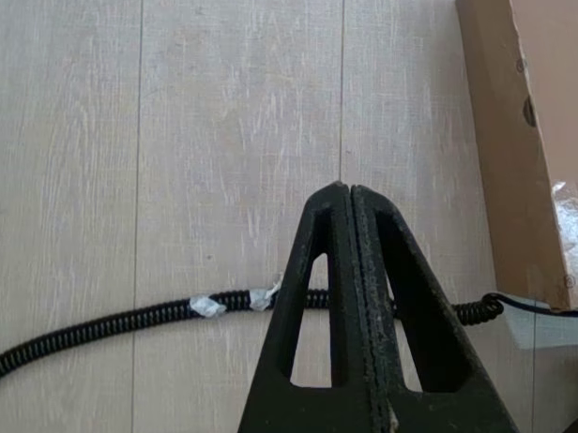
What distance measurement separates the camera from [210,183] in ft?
2.055

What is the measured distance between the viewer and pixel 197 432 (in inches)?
24.76

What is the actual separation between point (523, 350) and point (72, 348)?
0.471 m

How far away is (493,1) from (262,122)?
24.5cm

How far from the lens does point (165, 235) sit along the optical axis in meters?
0.628

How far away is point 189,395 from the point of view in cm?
62.9

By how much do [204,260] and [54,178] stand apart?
0.578ft

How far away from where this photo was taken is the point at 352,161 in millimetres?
623

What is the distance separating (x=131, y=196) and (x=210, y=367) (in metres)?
0.196

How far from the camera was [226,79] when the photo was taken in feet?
2.044

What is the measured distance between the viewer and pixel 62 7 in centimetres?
62.3

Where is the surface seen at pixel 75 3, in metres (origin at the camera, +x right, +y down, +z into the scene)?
(-0.219, -0.218, 0.622)

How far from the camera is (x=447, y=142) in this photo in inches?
24.44

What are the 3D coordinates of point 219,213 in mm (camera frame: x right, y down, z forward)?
(-73, -3, 627)

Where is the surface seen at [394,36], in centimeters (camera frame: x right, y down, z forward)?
(10.6, -18.4, 61.9)

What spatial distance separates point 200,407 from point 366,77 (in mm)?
383

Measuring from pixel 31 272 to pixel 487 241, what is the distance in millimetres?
474

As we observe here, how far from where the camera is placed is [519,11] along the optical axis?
49.6cm
